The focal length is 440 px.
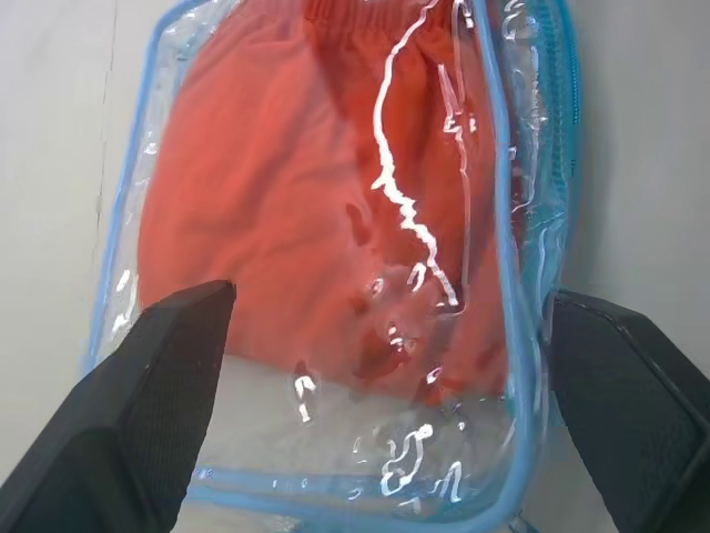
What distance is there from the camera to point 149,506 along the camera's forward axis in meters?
0.064

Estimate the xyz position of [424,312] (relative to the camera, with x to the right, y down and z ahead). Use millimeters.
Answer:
(18, 12, 115)

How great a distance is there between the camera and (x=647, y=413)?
6.6 centimetres

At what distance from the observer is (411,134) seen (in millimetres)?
125

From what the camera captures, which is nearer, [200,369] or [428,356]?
[200,369]

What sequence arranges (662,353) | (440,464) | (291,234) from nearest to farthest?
(662,353) < (440,464) < (291,234)

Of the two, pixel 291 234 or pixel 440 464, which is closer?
pixel 440 464

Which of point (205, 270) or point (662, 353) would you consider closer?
point (662, 353)

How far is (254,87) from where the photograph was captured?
15.8 centimetres

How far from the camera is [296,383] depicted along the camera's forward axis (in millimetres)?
142

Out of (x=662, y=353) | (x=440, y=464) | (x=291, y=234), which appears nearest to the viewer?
(x=662, y=353)

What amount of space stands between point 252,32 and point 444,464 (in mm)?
162

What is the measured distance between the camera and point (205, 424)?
86 millimetres

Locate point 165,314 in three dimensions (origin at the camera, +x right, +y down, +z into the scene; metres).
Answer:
(-0.032, 0.008, 0.073)

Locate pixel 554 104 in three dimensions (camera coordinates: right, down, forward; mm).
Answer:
(54, -44, 117)

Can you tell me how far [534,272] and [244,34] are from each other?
140mm

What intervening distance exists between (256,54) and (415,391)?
13.1 centimetres

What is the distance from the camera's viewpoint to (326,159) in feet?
0.467

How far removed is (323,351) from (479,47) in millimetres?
97

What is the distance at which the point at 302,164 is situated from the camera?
147 mm

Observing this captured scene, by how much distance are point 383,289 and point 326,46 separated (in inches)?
3.46

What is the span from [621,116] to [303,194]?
0.327 ft

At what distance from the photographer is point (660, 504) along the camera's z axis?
6.3 cm
